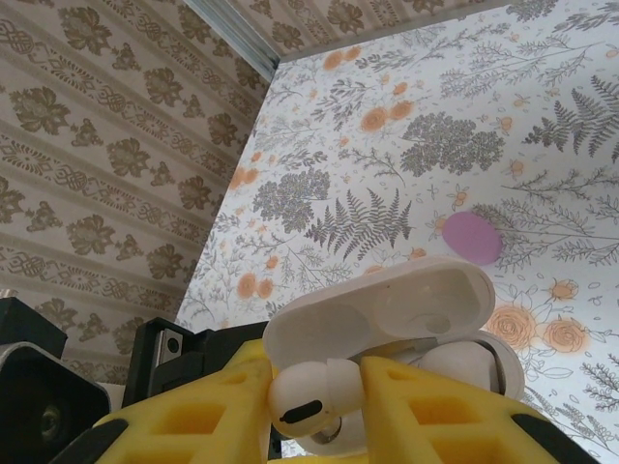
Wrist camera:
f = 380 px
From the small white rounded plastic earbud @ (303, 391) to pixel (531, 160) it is 0.388 meters.
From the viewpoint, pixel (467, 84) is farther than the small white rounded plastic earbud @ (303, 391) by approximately 0.379 meters.
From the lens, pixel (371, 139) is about 0.525 meters away.
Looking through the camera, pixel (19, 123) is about 0.520 meters away.
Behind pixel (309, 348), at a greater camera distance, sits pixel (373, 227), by 0.371 meters.
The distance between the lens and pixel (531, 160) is 0.381 meters.
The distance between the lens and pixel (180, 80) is 0.682 meters.
